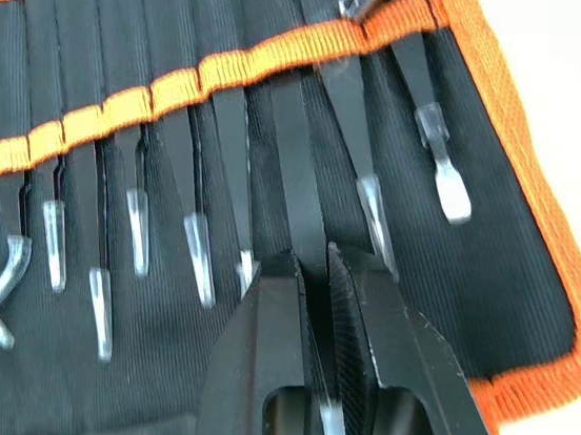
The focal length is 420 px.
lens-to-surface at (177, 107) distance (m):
0.113
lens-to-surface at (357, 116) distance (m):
0.101
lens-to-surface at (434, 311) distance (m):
0.097
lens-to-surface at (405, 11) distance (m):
0.104
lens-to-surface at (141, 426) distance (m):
0.108
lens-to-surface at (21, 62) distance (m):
0.129
